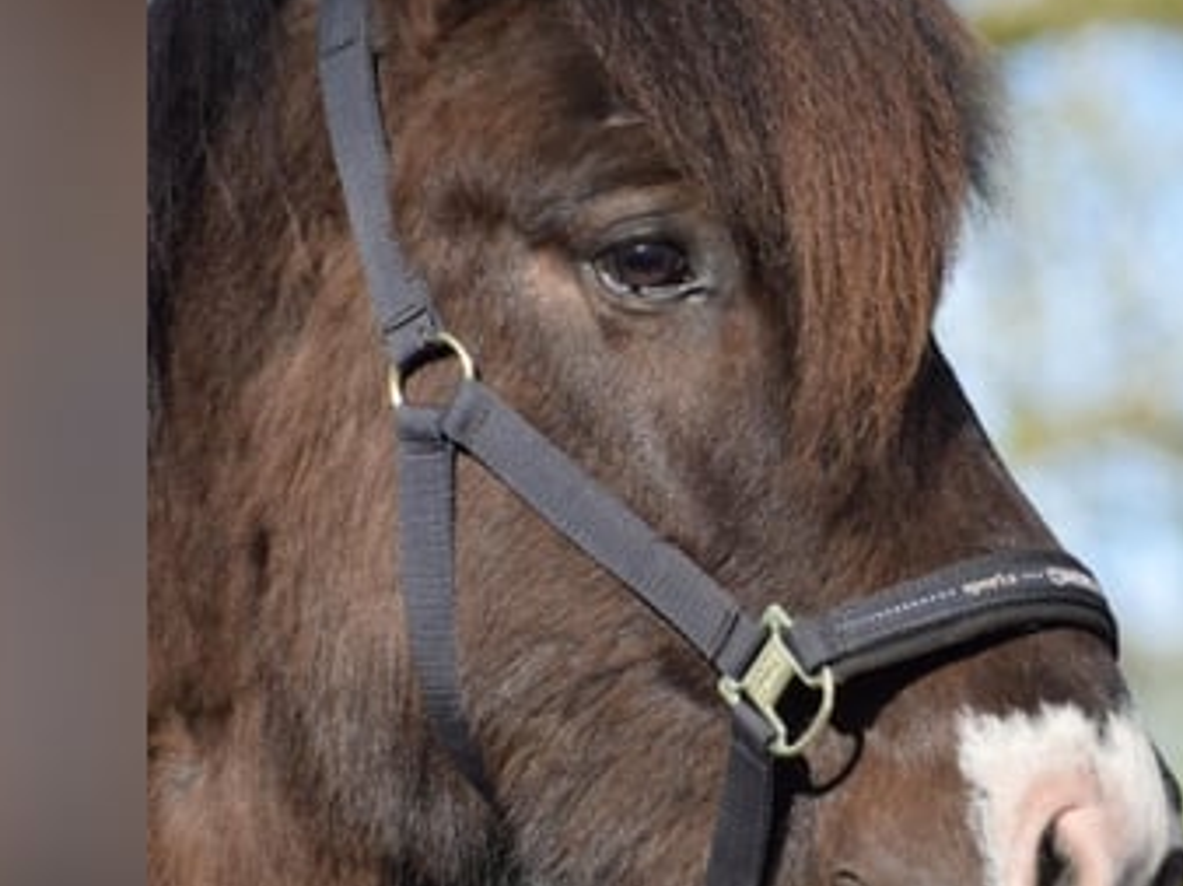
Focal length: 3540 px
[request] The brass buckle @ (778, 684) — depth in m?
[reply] 1.41 metres
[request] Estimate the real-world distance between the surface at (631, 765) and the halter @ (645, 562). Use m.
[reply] 0.09 metres
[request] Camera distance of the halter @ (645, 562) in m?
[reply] 1.43 metres
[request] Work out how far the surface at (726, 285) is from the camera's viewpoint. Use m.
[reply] 1.44 metres
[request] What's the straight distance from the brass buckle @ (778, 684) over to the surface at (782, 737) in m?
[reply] 0.02 metres
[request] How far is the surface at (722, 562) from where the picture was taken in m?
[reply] 1.44 metres
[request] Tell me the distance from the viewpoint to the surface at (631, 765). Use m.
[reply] 1.46 metres
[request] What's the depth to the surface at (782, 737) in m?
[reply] 1.42 metres
